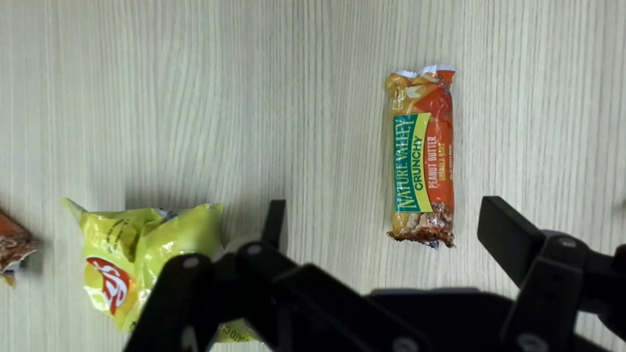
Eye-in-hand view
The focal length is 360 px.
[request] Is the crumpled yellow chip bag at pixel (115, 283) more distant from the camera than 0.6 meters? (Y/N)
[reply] N.
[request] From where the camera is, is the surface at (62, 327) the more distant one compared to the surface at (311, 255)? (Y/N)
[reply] Y.
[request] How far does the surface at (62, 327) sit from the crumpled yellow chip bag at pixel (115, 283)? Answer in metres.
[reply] 0.131 meters.
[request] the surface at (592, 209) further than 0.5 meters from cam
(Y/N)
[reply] N.
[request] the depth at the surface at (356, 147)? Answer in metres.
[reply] 0.271 meters.
